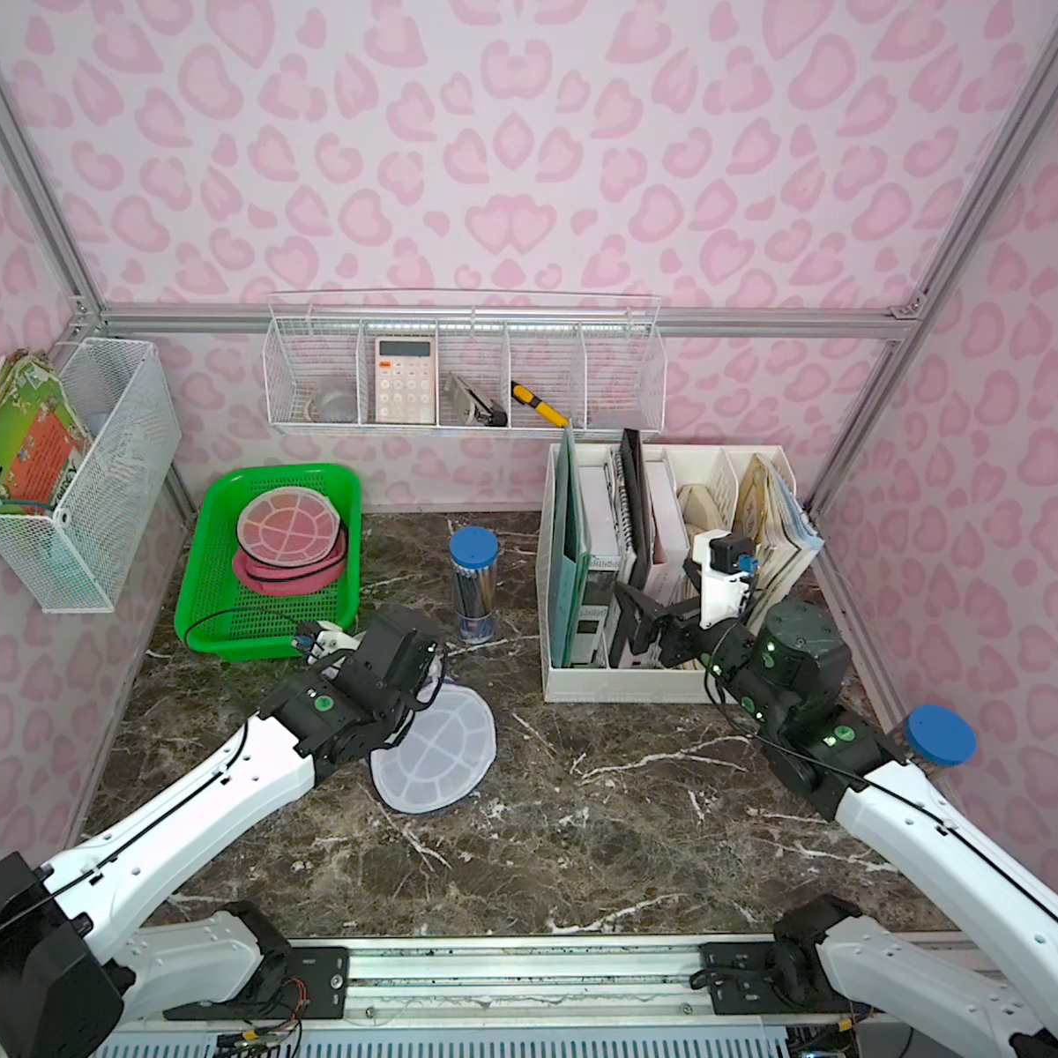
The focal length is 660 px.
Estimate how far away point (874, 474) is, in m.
1.114
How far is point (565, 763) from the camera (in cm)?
91.9
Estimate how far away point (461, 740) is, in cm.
85.7
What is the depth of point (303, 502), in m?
1.164
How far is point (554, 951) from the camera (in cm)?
77.7
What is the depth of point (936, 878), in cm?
47.5
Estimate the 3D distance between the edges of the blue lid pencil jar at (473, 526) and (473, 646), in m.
0.213
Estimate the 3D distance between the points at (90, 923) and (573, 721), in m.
0.677
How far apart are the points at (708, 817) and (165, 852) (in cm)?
69.1
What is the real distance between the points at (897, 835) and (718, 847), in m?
0.386
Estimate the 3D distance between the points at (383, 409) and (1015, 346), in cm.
83.0
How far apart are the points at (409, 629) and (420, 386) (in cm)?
49.6
